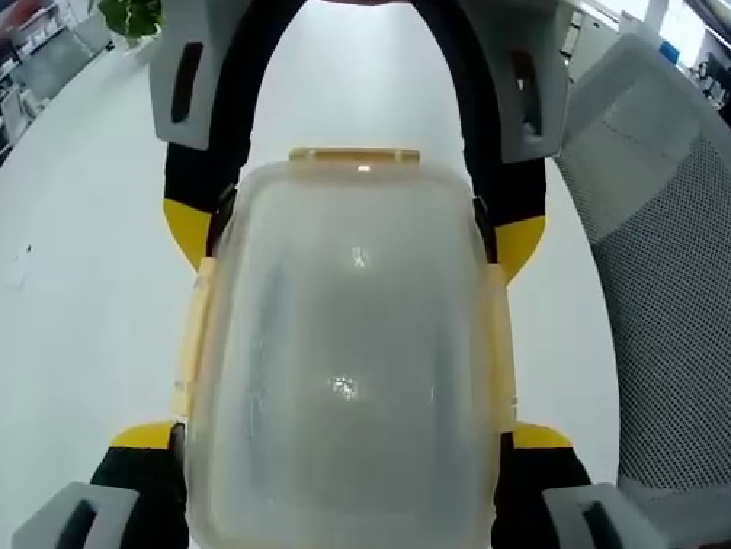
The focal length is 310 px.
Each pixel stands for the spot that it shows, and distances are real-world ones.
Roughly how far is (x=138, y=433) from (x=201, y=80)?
0.112 meters

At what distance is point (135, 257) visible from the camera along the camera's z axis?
0.194 m

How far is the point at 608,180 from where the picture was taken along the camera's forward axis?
0.235 m

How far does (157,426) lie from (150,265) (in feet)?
0.510

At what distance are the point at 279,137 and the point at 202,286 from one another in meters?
0.186

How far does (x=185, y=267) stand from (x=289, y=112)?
0.178 metres

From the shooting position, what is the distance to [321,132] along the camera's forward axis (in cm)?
24.8

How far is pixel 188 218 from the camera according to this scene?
9.9cm

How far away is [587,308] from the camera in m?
0.181

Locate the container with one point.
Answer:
(342,382)

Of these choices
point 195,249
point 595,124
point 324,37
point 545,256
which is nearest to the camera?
point 195,249

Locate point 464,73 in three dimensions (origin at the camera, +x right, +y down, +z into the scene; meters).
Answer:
(0.030, -0.061, 0.075)

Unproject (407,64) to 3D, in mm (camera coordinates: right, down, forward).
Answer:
(55, -260, 315)

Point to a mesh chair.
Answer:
[691, 294]

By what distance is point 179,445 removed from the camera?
0.076m

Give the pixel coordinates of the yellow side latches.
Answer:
(194,352)

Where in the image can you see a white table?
[58, 352]

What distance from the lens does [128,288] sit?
0.182m

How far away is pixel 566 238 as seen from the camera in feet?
0.677

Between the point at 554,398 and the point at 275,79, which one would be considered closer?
the point at 554,398

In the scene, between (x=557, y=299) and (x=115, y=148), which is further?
(x=115, y=148)
